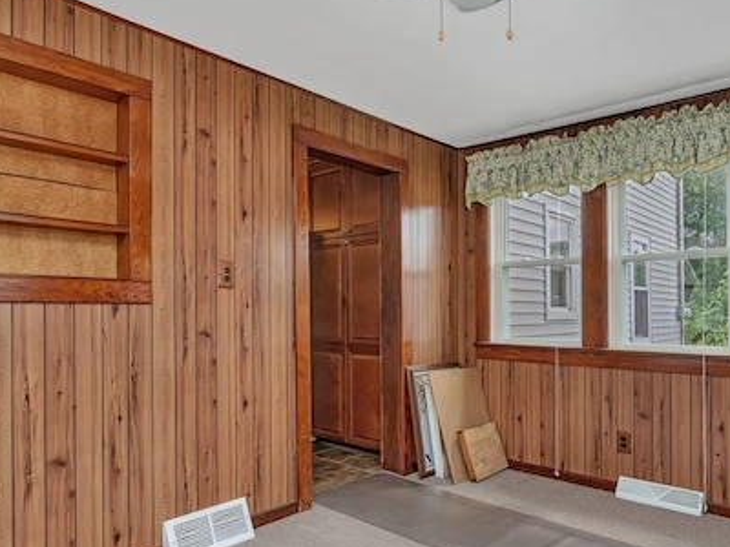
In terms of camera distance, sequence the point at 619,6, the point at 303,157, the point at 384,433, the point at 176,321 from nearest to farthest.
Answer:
the point at 619,6 → the point at 176,321 → the point at 303,157 → the point at 384,433

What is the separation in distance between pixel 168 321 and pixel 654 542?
9.17 ft

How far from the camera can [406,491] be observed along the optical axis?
3696 millimetres

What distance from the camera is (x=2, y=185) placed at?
7.96 feet

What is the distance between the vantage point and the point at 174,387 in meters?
2.80

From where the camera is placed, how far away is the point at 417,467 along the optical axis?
408 cm

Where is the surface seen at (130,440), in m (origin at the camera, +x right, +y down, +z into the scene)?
(-1.10, 0.79, 2.63)

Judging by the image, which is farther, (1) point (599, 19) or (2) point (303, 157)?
(2) point (303, 157)

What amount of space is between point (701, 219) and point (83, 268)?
3.55 metres

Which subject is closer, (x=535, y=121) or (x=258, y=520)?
(x=258, y=520)

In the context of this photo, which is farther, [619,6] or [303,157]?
[303,157]

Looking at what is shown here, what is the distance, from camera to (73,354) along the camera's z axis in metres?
2.48

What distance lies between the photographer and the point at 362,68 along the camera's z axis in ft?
10.3

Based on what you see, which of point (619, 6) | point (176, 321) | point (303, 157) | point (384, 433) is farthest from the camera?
point (384, 433)

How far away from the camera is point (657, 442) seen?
3416mm

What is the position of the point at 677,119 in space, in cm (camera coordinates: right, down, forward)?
(198, -97, 338)

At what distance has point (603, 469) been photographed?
365 centimetres

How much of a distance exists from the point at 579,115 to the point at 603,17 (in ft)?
4.47

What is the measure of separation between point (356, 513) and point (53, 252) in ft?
7.20

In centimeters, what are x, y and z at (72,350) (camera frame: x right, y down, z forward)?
(-127, 35, 248)

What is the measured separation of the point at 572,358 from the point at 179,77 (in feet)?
10.1

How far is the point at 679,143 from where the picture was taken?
3330 mm

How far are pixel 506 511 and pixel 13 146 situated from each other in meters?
3.21
